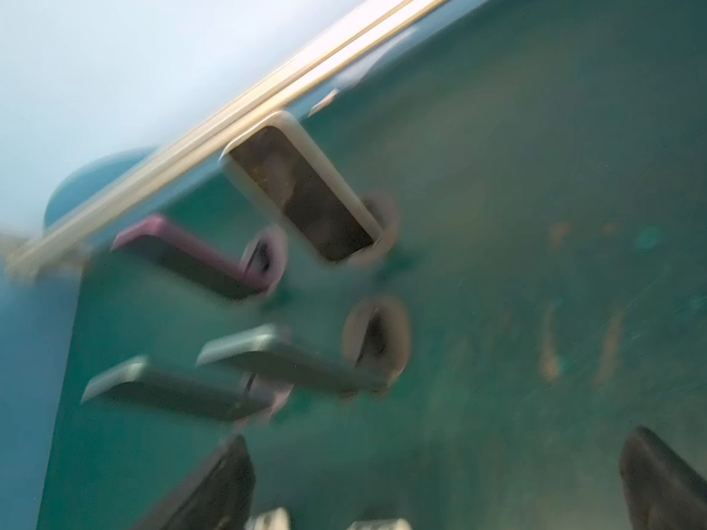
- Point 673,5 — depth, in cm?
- 29.5 cm
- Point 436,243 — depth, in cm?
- 39.9 cm
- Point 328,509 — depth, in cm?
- 41.4 cm
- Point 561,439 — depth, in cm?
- 29.3 cm
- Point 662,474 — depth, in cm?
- 7.3 cm
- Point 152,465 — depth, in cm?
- 59.9 cm
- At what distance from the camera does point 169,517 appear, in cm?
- 8.0 cm
